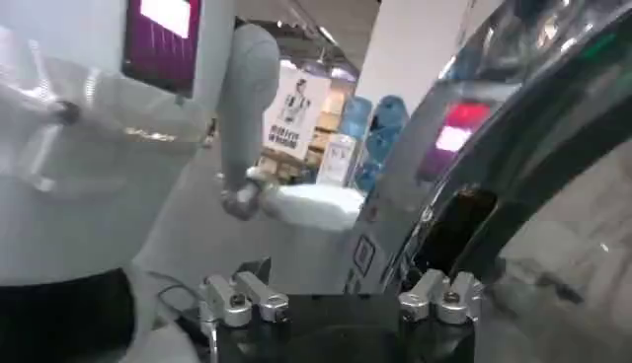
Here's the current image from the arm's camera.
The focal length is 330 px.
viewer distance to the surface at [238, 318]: 12.4 cm
